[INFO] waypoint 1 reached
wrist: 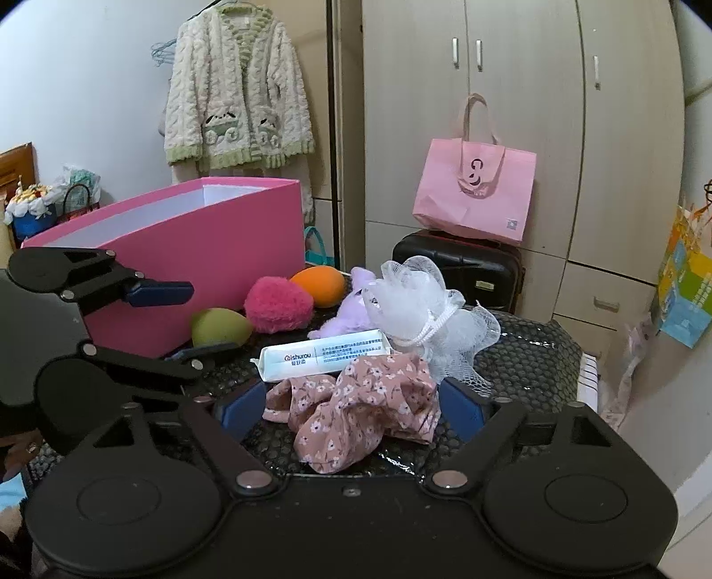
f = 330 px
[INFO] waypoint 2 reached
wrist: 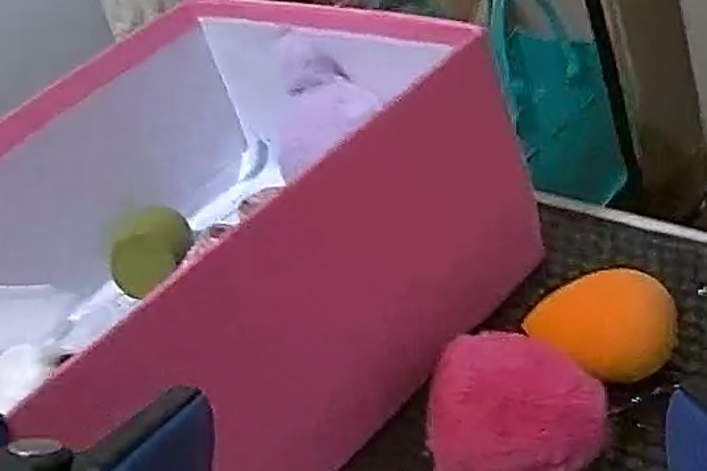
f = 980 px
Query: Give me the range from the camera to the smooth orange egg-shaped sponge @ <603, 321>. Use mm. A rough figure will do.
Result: 325
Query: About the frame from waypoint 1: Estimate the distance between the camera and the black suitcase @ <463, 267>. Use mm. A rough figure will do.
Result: 806
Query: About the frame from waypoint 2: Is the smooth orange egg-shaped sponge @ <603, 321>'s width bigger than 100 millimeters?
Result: No
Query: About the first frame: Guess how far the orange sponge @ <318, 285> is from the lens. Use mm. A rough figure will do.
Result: 299
